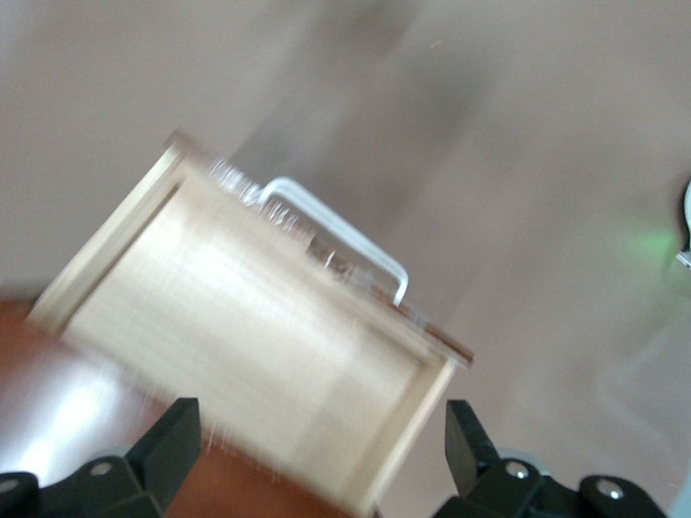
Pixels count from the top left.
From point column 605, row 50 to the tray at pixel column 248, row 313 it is 66.3 cm.
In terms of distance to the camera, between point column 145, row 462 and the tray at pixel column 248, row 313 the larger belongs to the tray at pixel column 248, row 313.
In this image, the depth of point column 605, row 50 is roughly 63.9 cm.
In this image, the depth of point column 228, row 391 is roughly 38.5 cm.
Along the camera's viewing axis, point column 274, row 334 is 40.0 cm out.
